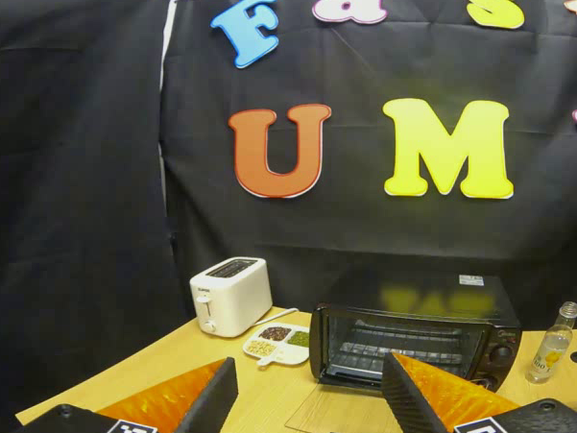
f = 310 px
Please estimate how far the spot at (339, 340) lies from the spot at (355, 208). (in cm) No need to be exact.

Approximately 40 cm

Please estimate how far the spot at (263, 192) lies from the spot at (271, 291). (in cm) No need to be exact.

Approximately 33 cm

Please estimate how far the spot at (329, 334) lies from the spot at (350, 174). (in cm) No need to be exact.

Approximately 48 cm

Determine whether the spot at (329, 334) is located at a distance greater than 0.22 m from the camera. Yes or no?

Yes

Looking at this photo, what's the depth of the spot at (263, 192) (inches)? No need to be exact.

Approximately 34 in

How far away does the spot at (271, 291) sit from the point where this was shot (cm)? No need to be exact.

Approximately 89 cm

